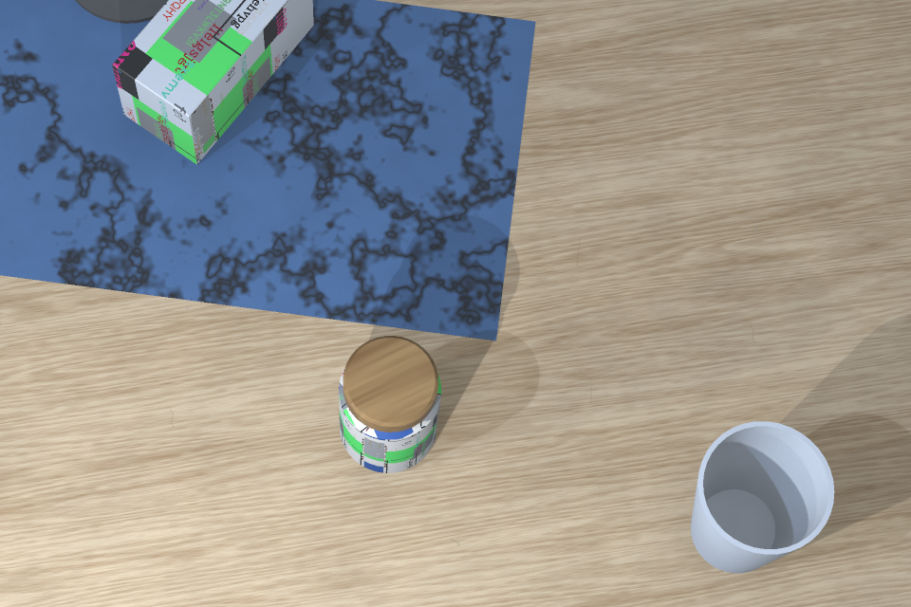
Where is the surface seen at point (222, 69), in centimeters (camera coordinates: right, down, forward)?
(-14.4, -14.5, 127.5)

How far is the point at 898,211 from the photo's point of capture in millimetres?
1345

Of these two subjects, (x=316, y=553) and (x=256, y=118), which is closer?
(x=316, y=553)

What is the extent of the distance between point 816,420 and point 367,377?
0.299m

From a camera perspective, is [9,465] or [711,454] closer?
[711,454]

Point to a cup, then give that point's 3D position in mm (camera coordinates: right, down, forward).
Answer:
(759,496), at (187, 119, 1268)

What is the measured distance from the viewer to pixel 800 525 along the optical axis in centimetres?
121.2

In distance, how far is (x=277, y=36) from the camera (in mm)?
1319

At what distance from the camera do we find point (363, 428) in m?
1.193

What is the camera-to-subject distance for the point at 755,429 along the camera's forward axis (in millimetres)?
1187

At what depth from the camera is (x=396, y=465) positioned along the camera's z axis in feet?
4.092

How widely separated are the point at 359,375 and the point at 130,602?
0.662 ft

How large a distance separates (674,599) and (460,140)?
1.077 feet

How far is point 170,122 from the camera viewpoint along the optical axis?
129.5 centimetres

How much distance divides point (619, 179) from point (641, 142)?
0.102ft

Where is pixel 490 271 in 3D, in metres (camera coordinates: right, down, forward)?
(0.022, -0.020, 1.317)

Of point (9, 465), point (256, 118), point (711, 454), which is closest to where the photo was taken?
point (711, 454)

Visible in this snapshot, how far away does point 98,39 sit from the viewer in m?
1.360
